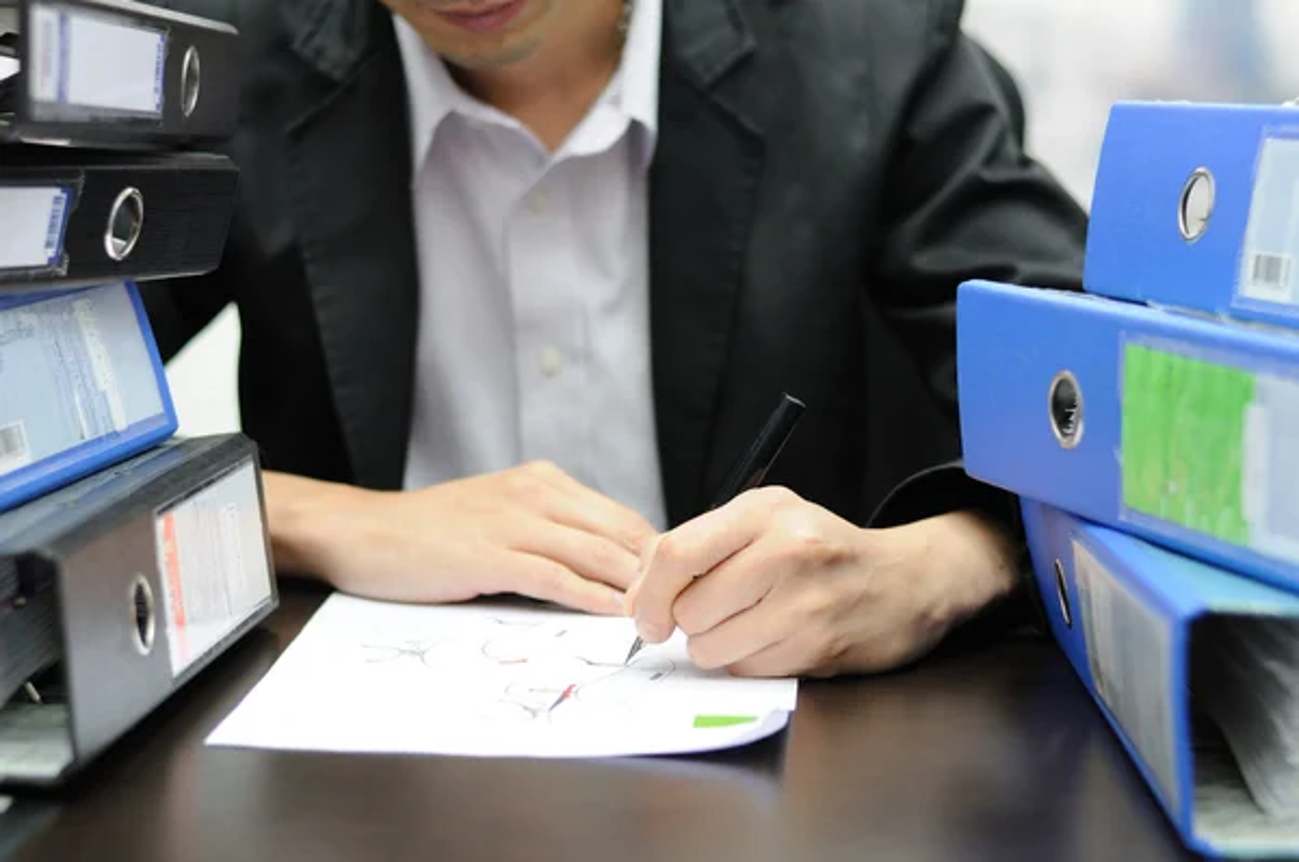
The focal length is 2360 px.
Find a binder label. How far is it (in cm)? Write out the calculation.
Location: (1129, 665)
Opposite edges: (1077, 540), (1178, 806)
Size in pixels = √((1178 - 1077)² + (806 - 540)²) = 285 px
Physical size ≈ 10.4 cm
Distance = focal length · physical size / size in pixels = 2360 · 10.4 / 285 = 86.1 cm
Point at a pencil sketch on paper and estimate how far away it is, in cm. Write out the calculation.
Location: (494, 689)
Opposite edges: (265, 681), (793, 698)
Size in pixels = √((793 - 265)² + (698 - 681)²) = 528 px
Physical size ≈ 21.1 cm
Distance = focal length · physical size / size in pixels = 2360 · 21.1 / 528 = 94.3 cm
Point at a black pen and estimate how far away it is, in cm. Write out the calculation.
Location: (754, 462)
Opposite edges: (624, 663), (797, 399)
Size in pixels = √((797 - 624)² + (663 - 399)²) = 316 px
Physical size ≈ 13.6 cm
Distance = focal length · physical size / size in pixels = 2360 · 13.6 / 316 = 101.6 cm
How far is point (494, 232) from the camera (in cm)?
134.7
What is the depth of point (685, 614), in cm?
94.2
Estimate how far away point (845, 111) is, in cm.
128.9
